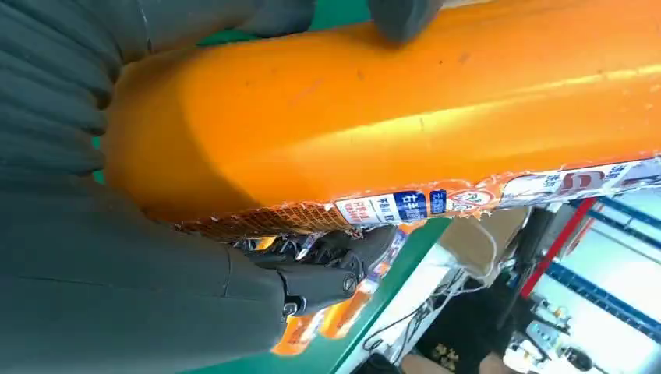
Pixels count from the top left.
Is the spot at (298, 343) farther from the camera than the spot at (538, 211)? no
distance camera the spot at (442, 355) 124.2 cm
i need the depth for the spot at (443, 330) 127.1 cm
